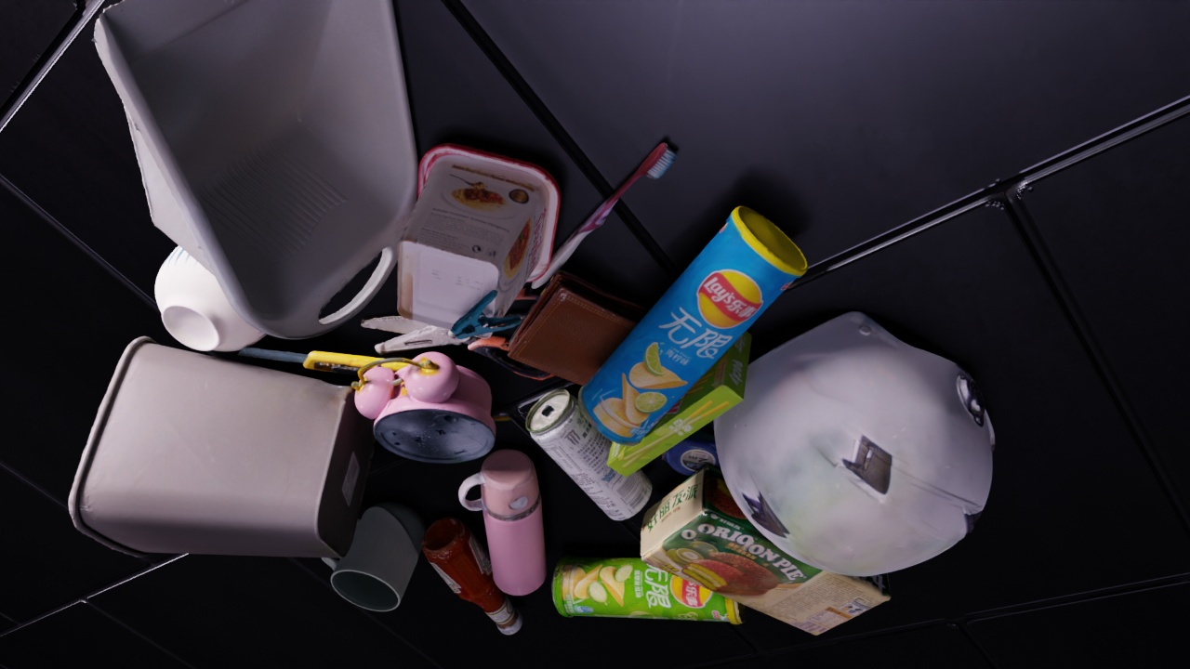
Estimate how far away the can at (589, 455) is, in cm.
85.7
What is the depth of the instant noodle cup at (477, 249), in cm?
66.7
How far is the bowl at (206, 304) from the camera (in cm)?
82.2
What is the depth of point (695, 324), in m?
0.65
